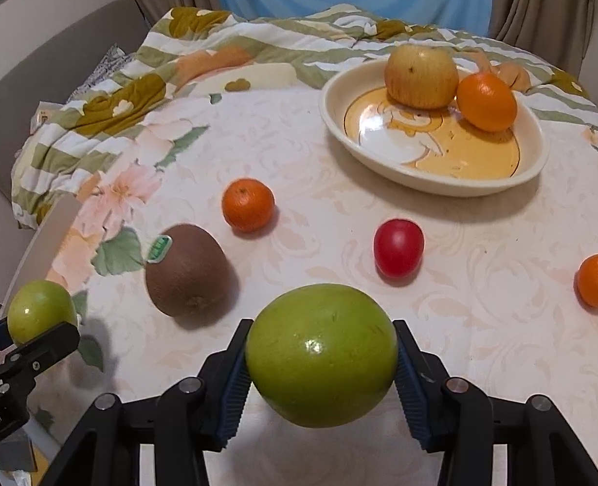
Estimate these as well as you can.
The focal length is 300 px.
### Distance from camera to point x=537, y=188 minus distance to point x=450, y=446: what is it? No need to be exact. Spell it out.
Fourteen centimetres.

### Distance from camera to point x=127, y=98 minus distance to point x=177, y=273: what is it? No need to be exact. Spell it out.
Sixty-one centimetres.

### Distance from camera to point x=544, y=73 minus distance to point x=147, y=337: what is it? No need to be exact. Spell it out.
Forty-two centimetres.

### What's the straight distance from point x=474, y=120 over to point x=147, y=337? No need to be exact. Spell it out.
Thirty-one centimetres.

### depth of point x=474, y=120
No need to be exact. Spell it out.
Twenty-one centimetres.

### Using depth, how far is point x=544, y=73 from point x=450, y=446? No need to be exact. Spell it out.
One hundred ten centimetres.

